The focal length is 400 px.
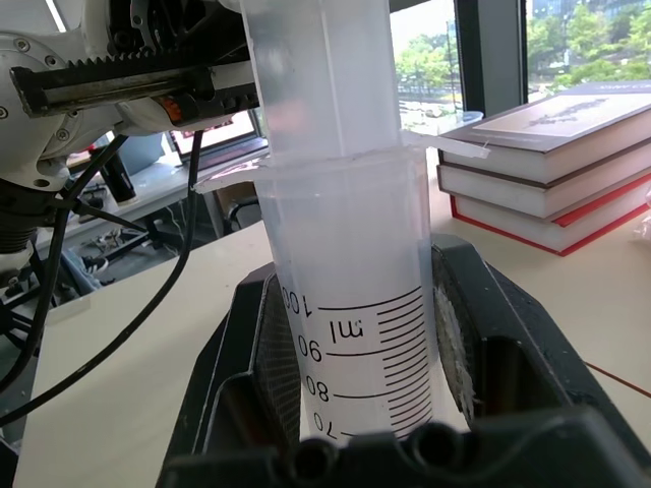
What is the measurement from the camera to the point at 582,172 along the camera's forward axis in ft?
1.239

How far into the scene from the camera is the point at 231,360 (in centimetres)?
6.5

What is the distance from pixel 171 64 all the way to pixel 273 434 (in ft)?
0.351

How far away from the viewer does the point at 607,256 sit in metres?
0.387

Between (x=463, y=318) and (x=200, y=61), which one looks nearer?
(x=463, y=318)

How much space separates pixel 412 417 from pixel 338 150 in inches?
2.40

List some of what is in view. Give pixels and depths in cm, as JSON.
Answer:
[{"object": "barrel", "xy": [351, 306], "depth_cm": 7.9}]

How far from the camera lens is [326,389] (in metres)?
0.088

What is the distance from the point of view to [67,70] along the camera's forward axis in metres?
0.101

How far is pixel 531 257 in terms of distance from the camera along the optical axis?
0.412 metres

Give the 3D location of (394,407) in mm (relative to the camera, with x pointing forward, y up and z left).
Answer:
(88, -36, -16)

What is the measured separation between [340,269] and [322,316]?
0.43 inches

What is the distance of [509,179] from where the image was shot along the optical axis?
402mm

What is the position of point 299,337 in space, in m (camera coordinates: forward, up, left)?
(0.087, -0.020, 0.004)

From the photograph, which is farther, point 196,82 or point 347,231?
point 196,82

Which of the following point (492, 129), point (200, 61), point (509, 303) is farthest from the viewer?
point (492, 129)

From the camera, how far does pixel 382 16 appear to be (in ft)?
0.239

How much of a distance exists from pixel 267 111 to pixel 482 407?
6.6 cm
